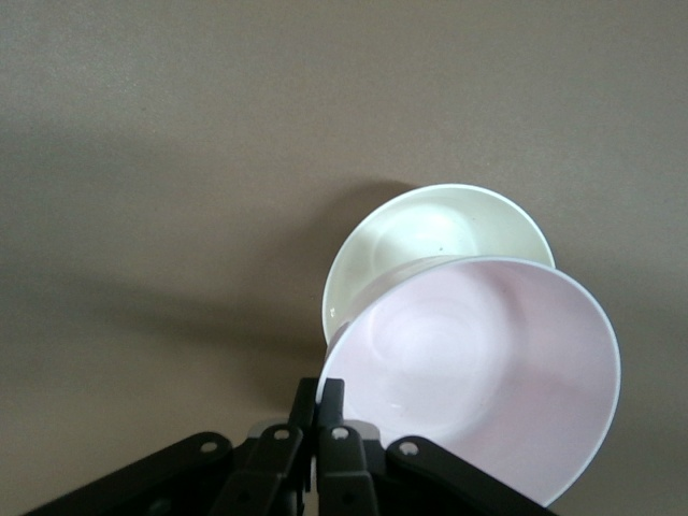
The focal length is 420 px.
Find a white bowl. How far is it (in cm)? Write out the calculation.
Location: (430, 242)
Endpoints: (325, 286), (526, 213)
Apparent span = √((526 - 325)² + (286 - 213)²) = 214 px
Physical span ≈ 11.3 cm
Distance from the camera = focal length × physical span / apparent span = 420 × 11.3 / 214 = 22.2 cm
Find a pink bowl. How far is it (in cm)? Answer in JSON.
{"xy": [484, 376], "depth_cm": 19.2}
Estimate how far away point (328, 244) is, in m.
0.23
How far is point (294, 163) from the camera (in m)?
0.22
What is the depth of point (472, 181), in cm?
23.0
